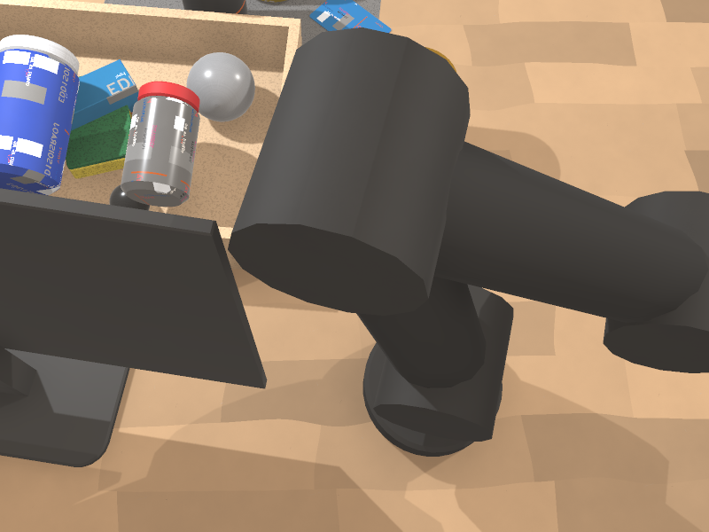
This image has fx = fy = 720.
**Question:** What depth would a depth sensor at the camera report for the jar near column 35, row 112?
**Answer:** Roughly 0.666 m.

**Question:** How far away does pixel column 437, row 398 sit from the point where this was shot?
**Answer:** Estimated at 0.543 m.

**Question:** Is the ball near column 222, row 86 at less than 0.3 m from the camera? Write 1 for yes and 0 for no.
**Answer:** 0

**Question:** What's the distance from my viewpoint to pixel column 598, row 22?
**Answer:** It's 0.876 m away.

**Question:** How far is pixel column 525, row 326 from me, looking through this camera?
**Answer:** Somewhere near 0.725 m.

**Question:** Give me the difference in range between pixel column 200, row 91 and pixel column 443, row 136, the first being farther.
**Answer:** 0.406 m.

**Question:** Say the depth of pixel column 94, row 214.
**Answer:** Estimated at 0.330 m.

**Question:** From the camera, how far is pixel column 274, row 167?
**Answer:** Roughly 0.321 m from the viewpoint.

